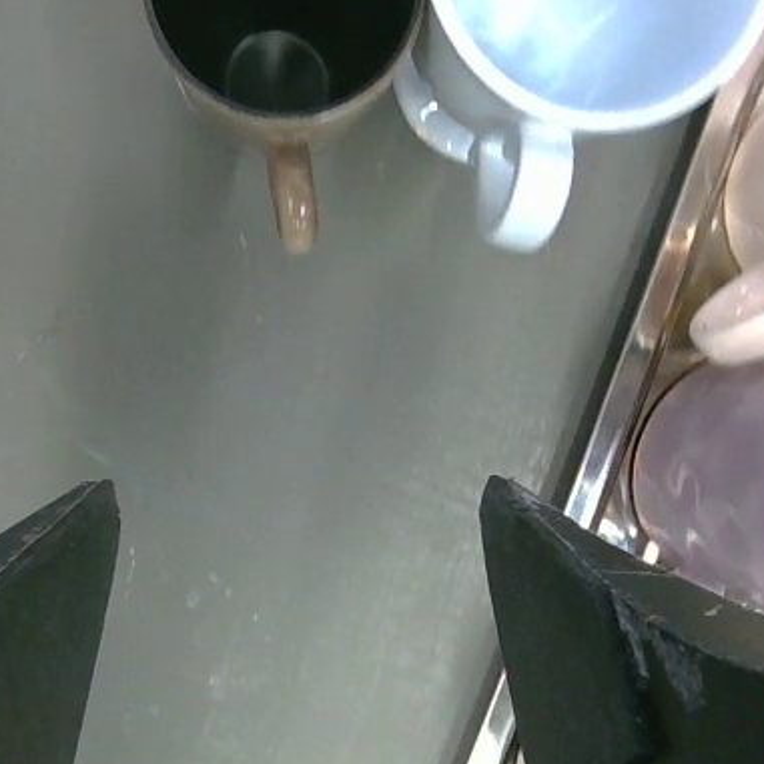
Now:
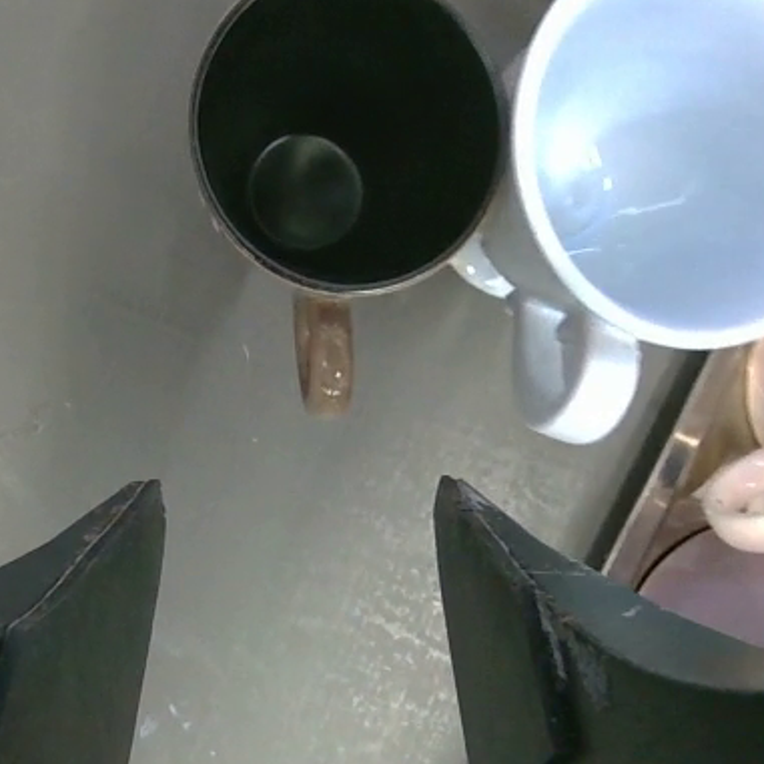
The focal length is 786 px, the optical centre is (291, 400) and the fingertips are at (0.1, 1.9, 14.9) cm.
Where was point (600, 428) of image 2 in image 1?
[548, 224]
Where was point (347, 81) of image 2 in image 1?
out of view
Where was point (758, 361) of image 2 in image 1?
[731, 192]
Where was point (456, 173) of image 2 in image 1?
[390, 18]
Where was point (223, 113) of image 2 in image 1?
out of view
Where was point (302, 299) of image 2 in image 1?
[267, 150]
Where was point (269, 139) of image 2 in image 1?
[238, 37]
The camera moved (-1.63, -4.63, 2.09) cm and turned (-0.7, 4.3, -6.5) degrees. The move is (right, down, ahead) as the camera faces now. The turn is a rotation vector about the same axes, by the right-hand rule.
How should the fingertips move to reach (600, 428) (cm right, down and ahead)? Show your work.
Same point in image 1: (548, 224)
Lens distortion: small
Without the rotation = (548, 224) rotated by (0.7, -4.3, 6.5) degrees = (503, 244)
Parallax in y = 244 - 428 = -184 px
Pixels from centre = 244 - 400 = -156 px
Depth = (focal length * move down - pixels from centre * move ahead) / parallax = (786 * (-4.63) - (-156) * 2.09) / (-184) = (-3639.18 - (-326.04)) / (-184) = -3313.14 / (-184) = 18.0 cm
Right of the camera = (x - centre x) * depth / focal length = (600 - 291) * 18.0 / 786 = 7.1 cm
Down from the camera = (y - centre y) * depth / focal length = (428 - 400) * 18.0 / 786 = 0.6 cm
From the fingertips = (right, down, depth) - fingertips = (7.1, 0.6, 18.0) - (0.1, 1.9, 14.9) = (7.0, -1.3, 3.1) cm
Between the fingers? no
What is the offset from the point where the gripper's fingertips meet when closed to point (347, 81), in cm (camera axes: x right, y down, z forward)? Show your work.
Same point in image 1: out of view, so can't triangulate
Estimated depth ≈ 19.9 cm
Right of the camera = (x - centre x) * depth / focal length = (347 - 291) * 19.9 / 786 = 1.4 cm
Down from the camera = (y - centre y) * depth / focal length = (81 - 400) * 19.9 / 786 = -8.1 cm
From the fingertips = (right, down, depth) - fingertips = (1.4, -8.1, 19.9) - (0.1, 1.9, 14.9) = (1.3, -10.0, 5.0) cm
Between the fingers? no
